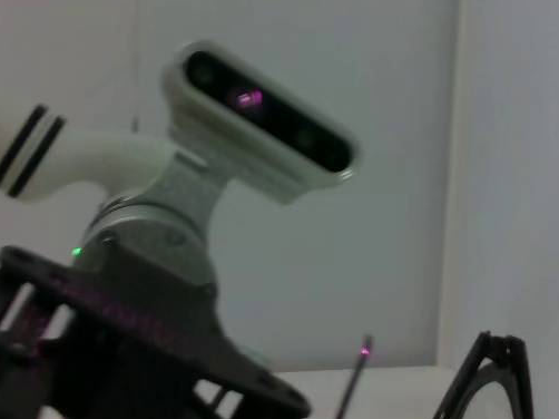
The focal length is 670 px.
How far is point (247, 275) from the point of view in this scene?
0.795 meters

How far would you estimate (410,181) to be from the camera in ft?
2.705

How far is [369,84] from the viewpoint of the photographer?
793 mm

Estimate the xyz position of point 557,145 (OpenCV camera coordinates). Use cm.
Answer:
(26.6, -6.1, 65.7)

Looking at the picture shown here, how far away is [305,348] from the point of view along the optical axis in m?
0.826

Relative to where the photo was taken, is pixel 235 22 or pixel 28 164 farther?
pixel 235 22

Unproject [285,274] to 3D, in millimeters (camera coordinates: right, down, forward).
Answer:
(7, 78, 806)

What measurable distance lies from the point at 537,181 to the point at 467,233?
0.134 m

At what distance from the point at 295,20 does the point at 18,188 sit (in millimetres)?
456

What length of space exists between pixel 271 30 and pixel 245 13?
0.034 m

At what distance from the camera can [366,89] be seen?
79.4 cm

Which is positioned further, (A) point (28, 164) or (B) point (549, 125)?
(B) point (549, 125)

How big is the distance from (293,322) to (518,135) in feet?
1.094

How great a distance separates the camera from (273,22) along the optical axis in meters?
0.756

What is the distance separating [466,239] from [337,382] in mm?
226

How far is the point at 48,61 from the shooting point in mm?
709

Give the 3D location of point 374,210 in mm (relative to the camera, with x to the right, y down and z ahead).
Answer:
(116, 1, 820)

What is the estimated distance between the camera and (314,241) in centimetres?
80.8

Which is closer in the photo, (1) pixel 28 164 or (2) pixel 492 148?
(1) pixel 28 164

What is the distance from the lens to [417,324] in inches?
33.69

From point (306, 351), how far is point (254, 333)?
0.071 meters
